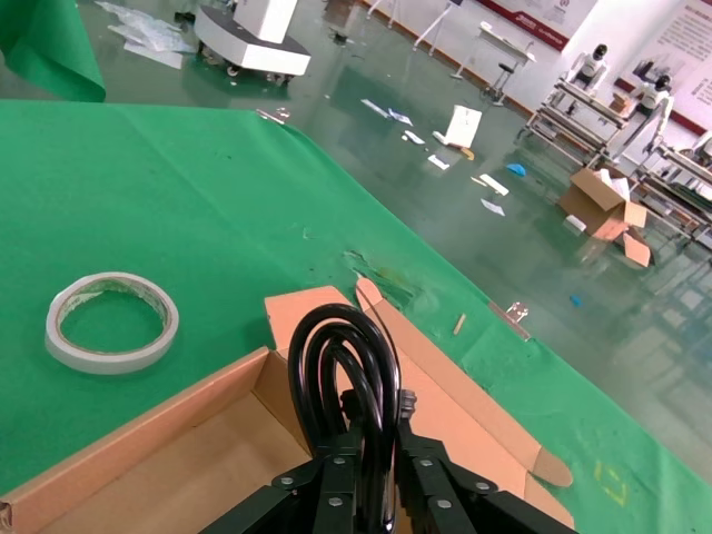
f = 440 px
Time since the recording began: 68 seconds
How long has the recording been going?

The recording has been going for 68 seconds.

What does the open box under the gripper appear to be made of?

It appears to be made of brown cardboard.

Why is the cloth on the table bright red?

It's actually green.

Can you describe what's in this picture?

A black gripper holds a looped black cable over an open cardboard box on a green-covered table, with a roll of tape to the left and a shiny floor scattered with litter and boxes beyond.

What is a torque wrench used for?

It is used to tighten a bolt or nut to a set amount of torque.

please estimate depth for the point at 83,438
I need it in m. Digits only.

0.28

